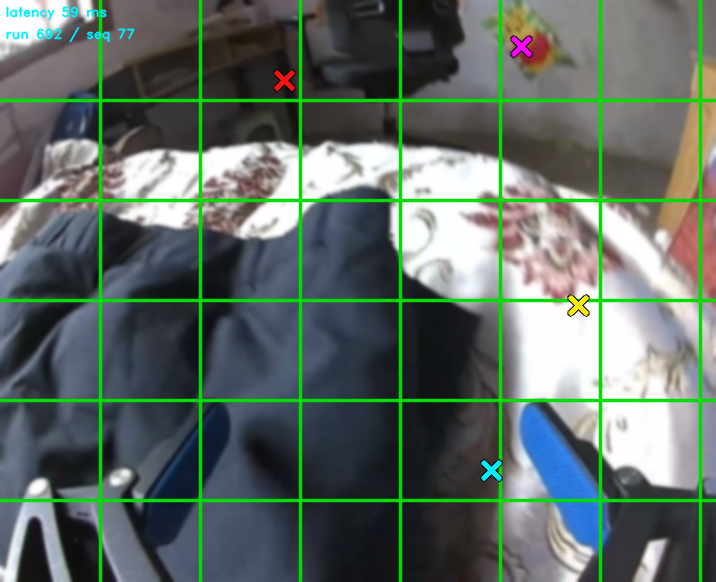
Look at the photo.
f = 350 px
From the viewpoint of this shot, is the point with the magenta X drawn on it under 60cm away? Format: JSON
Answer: {"result": false}
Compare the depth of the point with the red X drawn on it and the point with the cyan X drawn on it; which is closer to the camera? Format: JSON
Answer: {"result": "point with the cyan X drawn on it"}
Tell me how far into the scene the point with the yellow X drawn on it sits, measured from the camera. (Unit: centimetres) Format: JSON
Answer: {"result_cm": 18.3}
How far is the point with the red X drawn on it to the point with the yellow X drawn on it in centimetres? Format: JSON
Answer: {"result_cm": 193.3}
